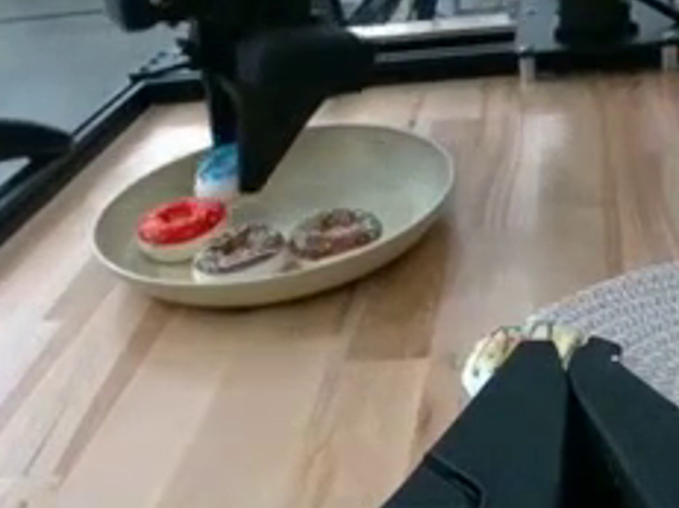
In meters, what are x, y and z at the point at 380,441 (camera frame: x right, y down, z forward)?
(0.018, 0.075, 0.383)

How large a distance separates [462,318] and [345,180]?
0.178 meters

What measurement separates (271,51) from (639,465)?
16.87 inches

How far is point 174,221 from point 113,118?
0.262 metres

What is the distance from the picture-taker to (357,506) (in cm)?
35.4

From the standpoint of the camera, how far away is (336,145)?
621mm

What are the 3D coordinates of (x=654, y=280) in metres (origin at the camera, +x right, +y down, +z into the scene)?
(0.148, 0.013, 0.433)

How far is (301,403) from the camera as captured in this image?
0.415 m

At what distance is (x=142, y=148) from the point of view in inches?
29.09

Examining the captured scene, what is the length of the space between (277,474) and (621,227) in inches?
9.19

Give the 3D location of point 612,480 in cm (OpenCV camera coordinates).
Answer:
(2.2, 1.9, 7.6)

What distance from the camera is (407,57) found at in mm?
774

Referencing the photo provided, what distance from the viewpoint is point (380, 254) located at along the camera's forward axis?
1.576 feet

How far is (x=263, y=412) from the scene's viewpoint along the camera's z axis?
1.357 ft

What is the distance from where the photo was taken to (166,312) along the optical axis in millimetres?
506

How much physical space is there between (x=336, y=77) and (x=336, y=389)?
6.59 inches

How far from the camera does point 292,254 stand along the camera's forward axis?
1.688 ft
